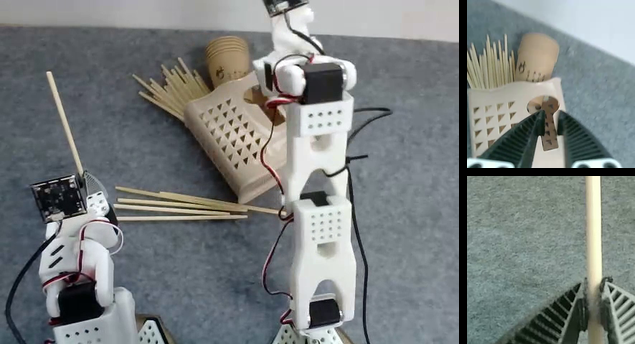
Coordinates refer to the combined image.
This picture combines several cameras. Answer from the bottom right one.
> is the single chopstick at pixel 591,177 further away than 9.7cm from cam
yep
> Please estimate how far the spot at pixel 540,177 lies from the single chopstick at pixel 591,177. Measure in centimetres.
approx. 26.7cm
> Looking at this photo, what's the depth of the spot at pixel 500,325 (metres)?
approx. 0.259m
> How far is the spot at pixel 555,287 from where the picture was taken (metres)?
approx. 0.275m
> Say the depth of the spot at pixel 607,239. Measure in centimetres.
approx. 30.4cm
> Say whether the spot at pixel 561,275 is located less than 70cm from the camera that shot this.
yep
